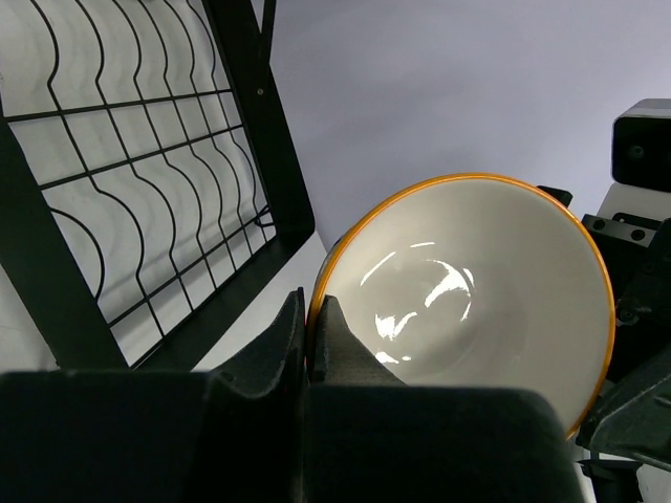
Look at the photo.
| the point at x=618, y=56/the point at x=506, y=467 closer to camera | the point at x=506, y=467 |
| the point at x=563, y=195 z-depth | 229 millimeters |
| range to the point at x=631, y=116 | 211 millimeters |
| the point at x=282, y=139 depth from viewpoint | 429 millimeters |
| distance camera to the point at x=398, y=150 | 536 millimeters |
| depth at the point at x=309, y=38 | 472 millimeters |
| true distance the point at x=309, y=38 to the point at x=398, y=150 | 173 millimeters |
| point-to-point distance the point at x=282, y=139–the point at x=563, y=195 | 285 millimeters |
